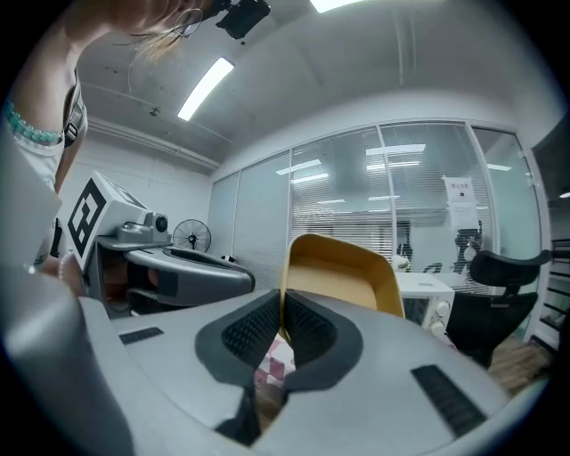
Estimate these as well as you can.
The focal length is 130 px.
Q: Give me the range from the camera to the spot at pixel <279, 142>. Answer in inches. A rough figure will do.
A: 71 inches.
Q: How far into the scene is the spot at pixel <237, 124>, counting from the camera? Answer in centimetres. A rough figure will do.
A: 232 centimetres.
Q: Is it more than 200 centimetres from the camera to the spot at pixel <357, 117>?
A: Nope.
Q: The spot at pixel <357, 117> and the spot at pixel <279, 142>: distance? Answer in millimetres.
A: 1118 millimetres.
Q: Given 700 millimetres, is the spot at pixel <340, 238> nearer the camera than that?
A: Nope.
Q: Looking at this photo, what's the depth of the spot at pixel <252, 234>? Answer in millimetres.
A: 1890 millimetres.
